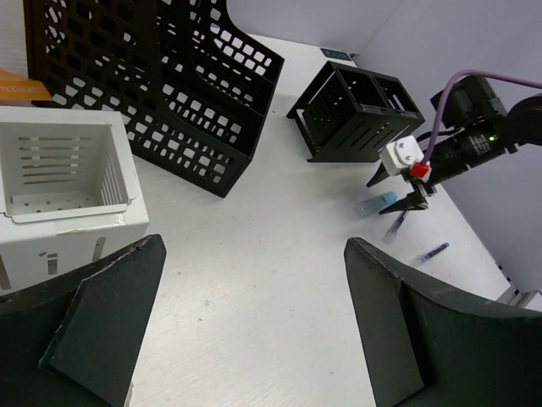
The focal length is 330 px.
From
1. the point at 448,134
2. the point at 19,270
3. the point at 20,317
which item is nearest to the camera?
the point at 20,317

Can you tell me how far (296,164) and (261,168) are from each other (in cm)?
7.7

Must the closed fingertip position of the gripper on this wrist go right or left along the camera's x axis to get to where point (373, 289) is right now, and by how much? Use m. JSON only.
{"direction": "right", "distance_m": 0.042}

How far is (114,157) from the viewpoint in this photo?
10.50 inches

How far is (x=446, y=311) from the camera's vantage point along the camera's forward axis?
68 millimetres

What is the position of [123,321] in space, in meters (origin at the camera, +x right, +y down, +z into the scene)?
(-0.047, 0.038, 0.110)

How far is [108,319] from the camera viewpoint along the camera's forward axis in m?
0.10

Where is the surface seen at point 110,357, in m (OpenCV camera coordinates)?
(-0.048, 0.047, 0.102)

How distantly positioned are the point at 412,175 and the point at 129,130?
1.224 feet

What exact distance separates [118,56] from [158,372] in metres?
0.31

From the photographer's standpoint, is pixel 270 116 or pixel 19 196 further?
pixel 270 116

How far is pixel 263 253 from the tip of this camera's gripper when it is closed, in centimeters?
29.6

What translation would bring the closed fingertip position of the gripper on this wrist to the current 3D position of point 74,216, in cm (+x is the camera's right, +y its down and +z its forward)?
(-12.2, -1.0, 7.2)

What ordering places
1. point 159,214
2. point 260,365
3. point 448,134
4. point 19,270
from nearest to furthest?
point 19,270 → point 260,365 → point 159,214 → point 448,134

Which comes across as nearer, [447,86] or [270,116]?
[447,86]

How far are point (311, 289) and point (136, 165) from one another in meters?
0.28

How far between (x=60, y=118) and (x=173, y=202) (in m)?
0.18

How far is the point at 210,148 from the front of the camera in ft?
1.29

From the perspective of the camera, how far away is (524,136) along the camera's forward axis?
406 mm

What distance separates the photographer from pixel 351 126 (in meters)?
0.52

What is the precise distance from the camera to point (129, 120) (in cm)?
38.9

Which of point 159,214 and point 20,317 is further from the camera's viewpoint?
point 159,214

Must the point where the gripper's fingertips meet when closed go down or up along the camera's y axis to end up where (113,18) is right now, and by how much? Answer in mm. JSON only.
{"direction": "up", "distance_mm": 183}

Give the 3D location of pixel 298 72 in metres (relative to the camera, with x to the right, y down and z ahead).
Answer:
(0.074, -0.294, 0.727)

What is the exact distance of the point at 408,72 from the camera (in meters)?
0.86

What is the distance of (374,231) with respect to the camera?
1.887 feet

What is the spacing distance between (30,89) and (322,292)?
41.6cm
